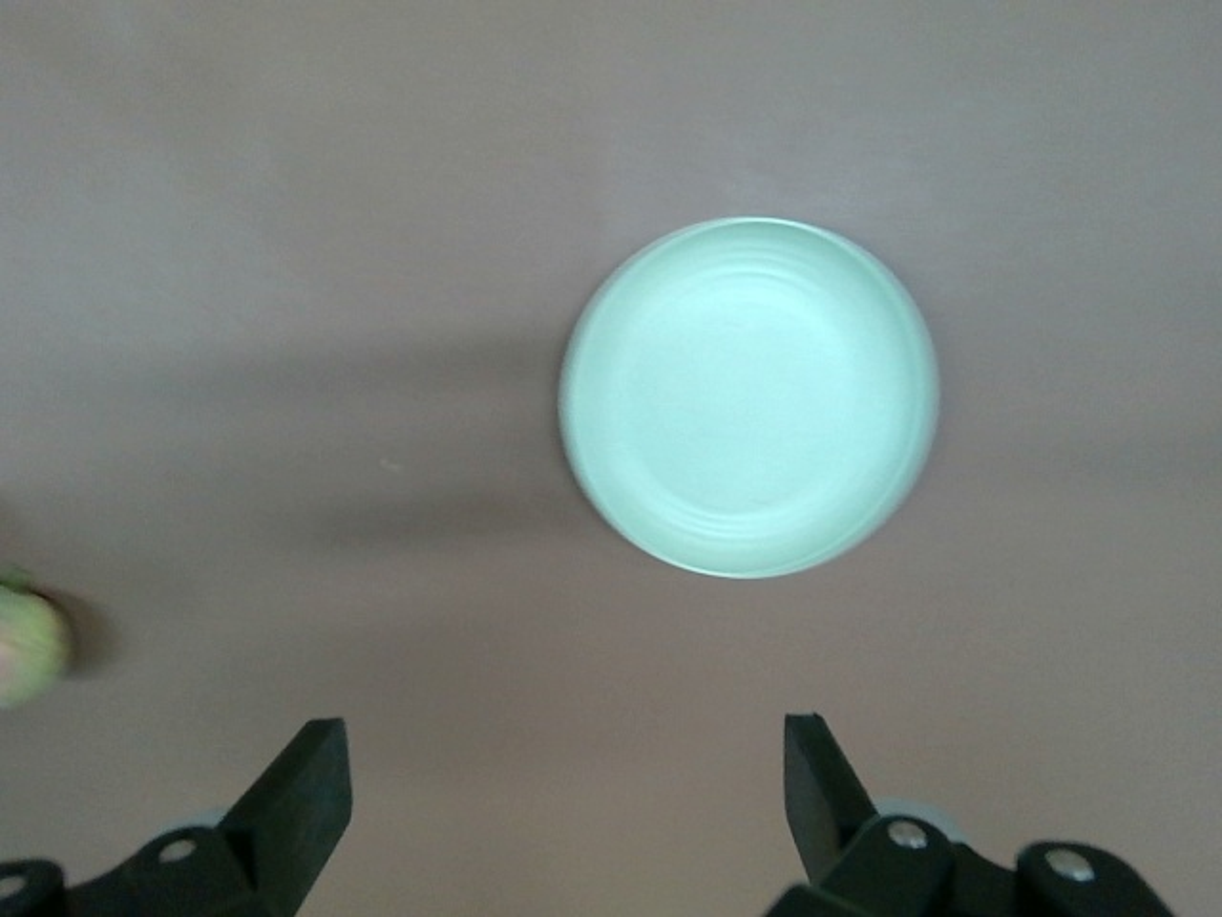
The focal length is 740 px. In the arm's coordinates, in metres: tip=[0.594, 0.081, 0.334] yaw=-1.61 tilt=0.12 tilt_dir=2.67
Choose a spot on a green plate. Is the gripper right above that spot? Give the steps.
Green plate: at (749, 383)
Where the gripper would land: (618, 442)
Offset right in the picture: about 0.085 m
Offset up in the picture: about 0.037 m
Picture right, in the arm's axes = (cos(yaw), sin(yaw)) = (cos(-1.61), sin(-1.61)) = (-0.039, -0.999)
Picture up, in the arm's axes = (-sin(yaw), cos(yaw)) = (0.999, -0.039)
Move = offset right * picture right + offset up * picture up = 0.085 * (-0.039, -0.999) + 0.037 * (0.999, -0.039) = (0.034, -0.086) m
Goal = tip + move = (0.594, 0.081) + (0.034, -0.086) = (0.628, -0.005) m
Length of the move = sqrt(0.034^2 + (-0.086)^2) = 0.092 m
Lined up (within 0.02 m)? 0.092 >= 0.02, so no
